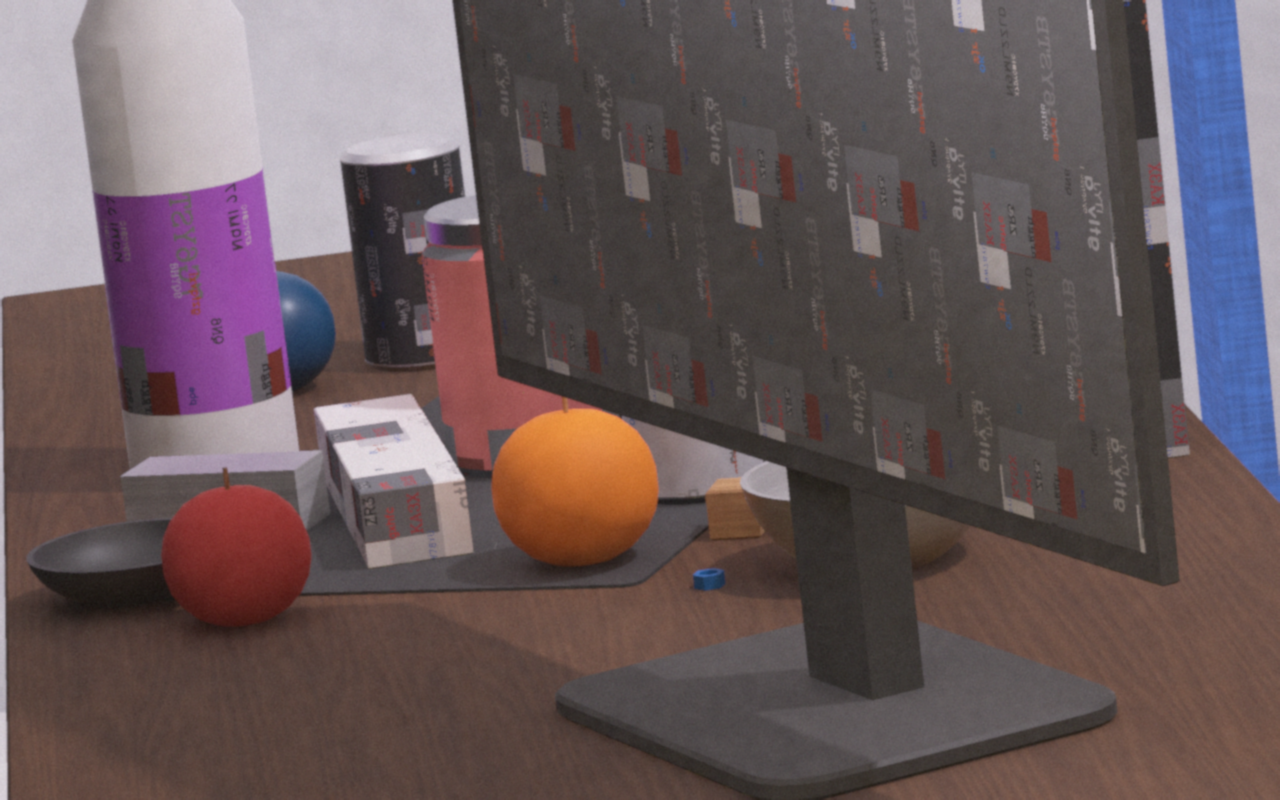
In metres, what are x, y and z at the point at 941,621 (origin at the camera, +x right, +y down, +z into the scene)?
(0.133, 0.098, 2.649)

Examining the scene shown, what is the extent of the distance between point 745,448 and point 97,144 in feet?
2.048

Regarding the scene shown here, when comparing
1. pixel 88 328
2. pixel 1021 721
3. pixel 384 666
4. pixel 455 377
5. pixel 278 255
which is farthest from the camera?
pixel 278 255

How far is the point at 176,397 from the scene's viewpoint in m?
3.060

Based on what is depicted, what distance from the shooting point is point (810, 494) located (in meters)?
2.511

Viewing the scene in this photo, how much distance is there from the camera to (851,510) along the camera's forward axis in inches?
97.65

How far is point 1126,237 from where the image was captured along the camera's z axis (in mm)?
2218

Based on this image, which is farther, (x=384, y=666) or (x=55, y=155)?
(x=55, y=155)

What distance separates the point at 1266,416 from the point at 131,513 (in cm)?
164.3

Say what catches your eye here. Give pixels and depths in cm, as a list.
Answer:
- can [396,239]: 327.7 cm
- cube [730,512]: 283.5 cm

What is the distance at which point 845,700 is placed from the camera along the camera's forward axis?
2.502m

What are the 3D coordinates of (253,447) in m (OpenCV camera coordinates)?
(-0.198, 0.024, 3.072)

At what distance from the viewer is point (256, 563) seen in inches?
108.30

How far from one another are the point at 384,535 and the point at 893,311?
1.715ft

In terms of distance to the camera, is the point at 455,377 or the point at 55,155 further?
the point at 55,155

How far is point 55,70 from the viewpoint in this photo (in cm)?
618.4

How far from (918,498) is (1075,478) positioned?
0.130 meters

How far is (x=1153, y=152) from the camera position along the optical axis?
9.406 ft
